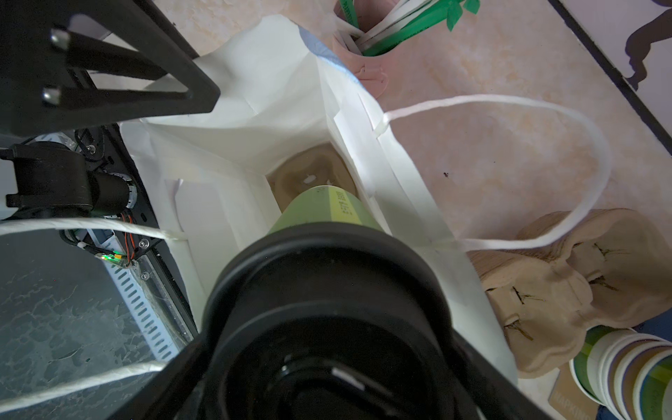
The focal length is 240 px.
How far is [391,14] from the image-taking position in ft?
0.862

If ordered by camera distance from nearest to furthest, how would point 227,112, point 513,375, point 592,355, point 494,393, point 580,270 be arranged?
point 494,393, point 513,375, point 227,112, point 592,355, point 580,270

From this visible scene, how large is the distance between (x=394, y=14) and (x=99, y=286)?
575 millimetres

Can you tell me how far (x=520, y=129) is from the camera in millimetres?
374

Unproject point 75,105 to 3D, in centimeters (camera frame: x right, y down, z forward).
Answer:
(-10.3, -3.6, 9.7)

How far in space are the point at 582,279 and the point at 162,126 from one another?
1.350 feet

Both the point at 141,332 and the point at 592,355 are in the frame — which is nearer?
the point at 592,355

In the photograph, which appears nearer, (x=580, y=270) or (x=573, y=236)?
(x=573, y=236)

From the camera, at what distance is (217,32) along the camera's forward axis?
413mm

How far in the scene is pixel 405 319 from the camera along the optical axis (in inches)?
2.34

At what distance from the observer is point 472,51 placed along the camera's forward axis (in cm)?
38.6

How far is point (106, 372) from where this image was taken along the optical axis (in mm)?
381

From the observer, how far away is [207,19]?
416 mm

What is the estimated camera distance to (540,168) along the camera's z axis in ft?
1.210

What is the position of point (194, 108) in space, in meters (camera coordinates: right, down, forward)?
(-0.073, -0.047, 0.130)

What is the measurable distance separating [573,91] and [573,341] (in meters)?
0.351

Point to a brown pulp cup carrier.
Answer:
(309, 175)

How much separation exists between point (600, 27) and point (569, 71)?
8.7 cm
